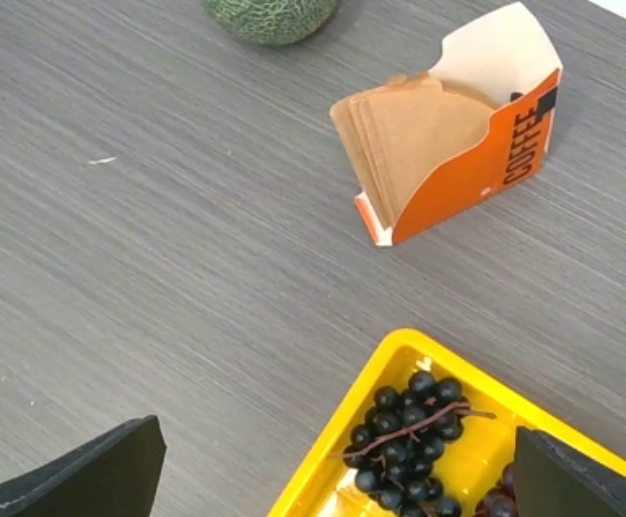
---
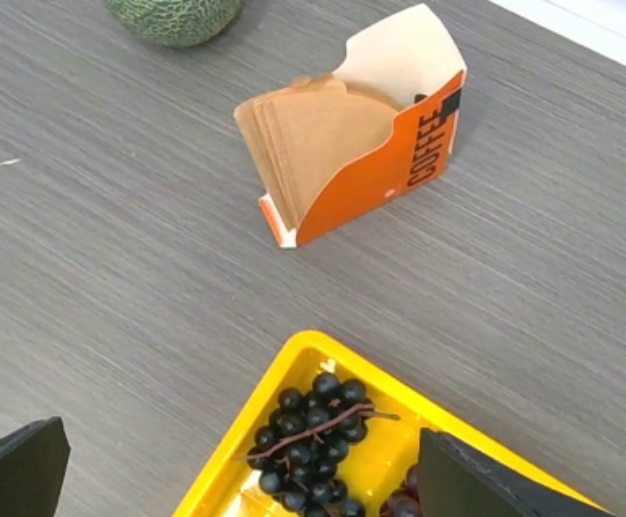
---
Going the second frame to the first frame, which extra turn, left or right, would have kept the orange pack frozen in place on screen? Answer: right
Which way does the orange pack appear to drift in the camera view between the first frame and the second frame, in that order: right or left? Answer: left
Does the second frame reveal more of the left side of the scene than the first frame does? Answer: no
